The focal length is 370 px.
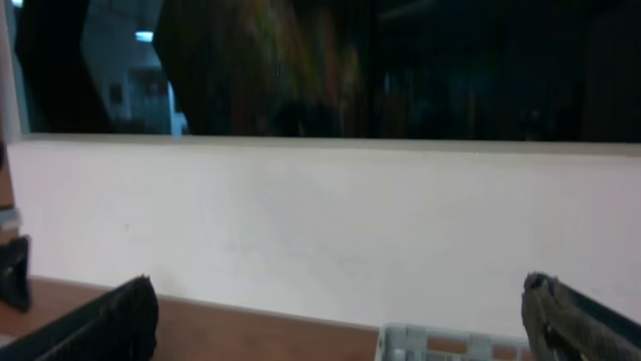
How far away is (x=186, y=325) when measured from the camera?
2.548 ft

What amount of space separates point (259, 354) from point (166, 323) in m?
0.232

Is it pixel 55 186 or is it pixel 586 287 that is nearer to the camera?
pixel 586 287

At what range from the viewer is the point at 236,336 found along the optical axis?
0.738 meters

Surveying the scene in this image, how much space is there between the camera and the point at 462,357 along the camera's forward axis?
564 millimetres

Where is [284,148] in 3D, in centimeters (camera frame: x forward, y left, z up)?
(75.0, 7.3, 6.5)

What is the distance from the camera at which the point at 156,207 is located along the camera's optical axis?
2.816 ft

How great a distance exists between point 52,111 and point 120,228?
1.205 feet

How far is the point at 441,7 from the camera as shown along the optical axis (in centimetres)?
65.3

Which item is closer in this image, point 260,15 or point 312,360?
point 312,360

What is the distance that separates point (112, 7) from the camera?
870 millimetres

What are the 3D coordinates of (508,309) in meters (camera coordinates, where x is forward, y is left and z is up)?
(0.672, -0.346, -0.237)

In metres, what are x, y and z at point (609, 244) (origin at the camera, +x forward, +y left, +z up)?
(0.608, -0.491, -0.108)

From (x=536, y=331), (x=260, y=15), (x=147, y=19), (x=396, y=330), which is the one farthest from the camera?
(x=147, y=19)

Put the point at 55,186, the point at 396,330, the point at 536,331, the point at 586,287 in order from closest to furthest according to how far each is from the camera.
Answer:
the point at 536,331, the point at 396,330, the point at 586,287, the point at 55,186

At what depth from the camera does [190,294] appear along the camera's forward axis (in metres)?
0.867

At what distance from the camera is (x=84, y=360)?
0.071 m

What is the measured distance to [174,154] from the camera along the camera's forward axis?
32.47 inches

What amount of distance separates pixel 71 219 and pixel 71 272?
5.63 inches

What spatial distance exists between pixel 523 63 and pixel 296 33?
0.429 meters

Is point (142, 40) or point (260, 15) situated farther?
point (142, 40)

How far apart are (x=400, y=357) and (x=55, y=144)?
92.5 cm

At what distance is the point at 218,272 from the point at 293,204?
0.808ft
